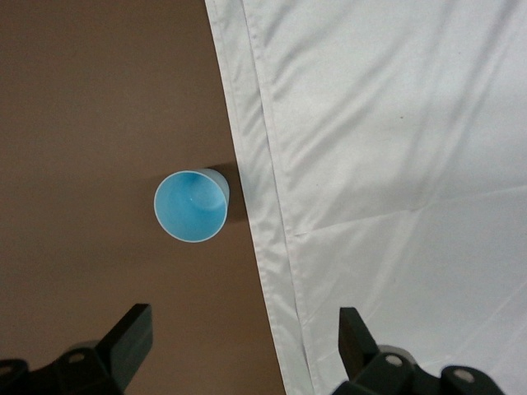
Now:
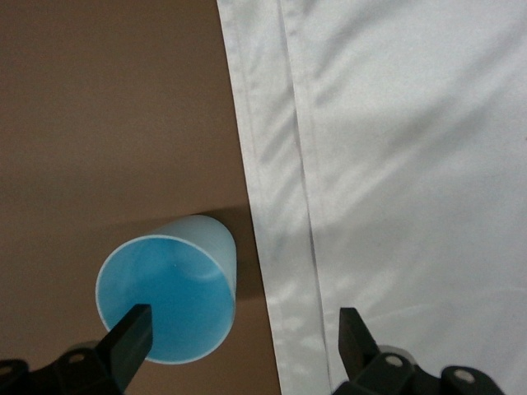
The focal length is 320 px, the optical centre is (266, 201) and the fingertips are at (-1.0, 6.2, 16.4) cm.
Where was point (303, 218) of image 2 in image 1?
[269, 168]
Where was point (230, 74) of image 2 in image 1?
[222, 82]
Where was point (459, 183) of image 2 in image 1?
[362, 145]
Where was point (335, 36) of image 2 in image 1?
[283, 59]
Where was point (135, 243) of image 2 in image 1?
[172, 180]
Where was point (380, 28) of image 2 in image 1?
[309, 53]
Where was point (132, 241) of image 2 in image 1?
[173, 175]
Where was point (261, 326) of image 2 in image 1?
[246, 238]
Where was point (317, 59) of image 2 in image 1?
[273, 72]
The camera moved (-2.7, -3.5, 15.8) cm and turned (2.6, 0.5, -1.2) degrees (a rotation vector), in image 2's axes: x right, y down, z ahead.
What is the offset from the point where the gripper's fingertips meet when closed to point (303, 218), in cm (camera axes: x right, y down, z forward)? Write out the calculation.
In image 1: (269, 168)
Lens distortion: small
With the camera's turn undone = (269, 168) rotated by (-2.6, -0.5, 1.2) degrees = (267, 183)
Shift in x = 267 - 303 = -36 px
Pixels from centre = 267 - 266 = 1 px
Depth = (focal length * move right - pixels from centre * move ahead) / shift = (320 * (-2.7) - 1 * 15.8) / (-36) = (-864 - 15.8) / (-36) = -879.8 / (-36) = 24.4 cm
Right of the camera = (x - centre x) * depth / focal length = (303 - 266) * 24.4 / 320 = 2.8 cm
Down from the camera = (y - centre y) * depth / focal length = (218 - 201) * 24.4 / 320 = 1.3 cm
From the fingertips = (right, down, depth) - fingertips = (2.8, 1.3, 24.4) - (-1.0, 6.2, 16.4) = (3.8, -4.9, 8.0) cm
Between the fingers? no
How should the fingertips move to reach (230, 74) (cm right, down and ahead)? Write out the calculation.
In image 1: (222, 82)
Lens distortion: small
With the camera's turn undone = (222, 82) rotated by (-2.6, -0.5, 1.2) degrees = (222, 97)
Shift in y = 97 - 74 = 23 px
Pixels from centre = 97 - 201 = -104 px
Depth = (focal length * move down - pixels from centre * move ahead) / shift = (320 * (-3.5) - (-104) * 15.8) / 23 = (-1120 - (-1643.2)) / 23 = 523.2 / 23 = 22.7 cm
Right of the camera = (x - centre x) * depth / focal length = (230 - 266) * 22.7 / 320 = -2.6 cm
Down from the camera = (y - centre y) * depth / focal length = (74 - 201) * 22.7 / 320 = -9.0 cm
From the fingertips = (right, down, depth) - fingertips = (-2.6, -9.0, 22.7) - (-1.0, 6.2, 16.4) = (-1.6, -15.2, 6.3) cm
Between the fingers? no
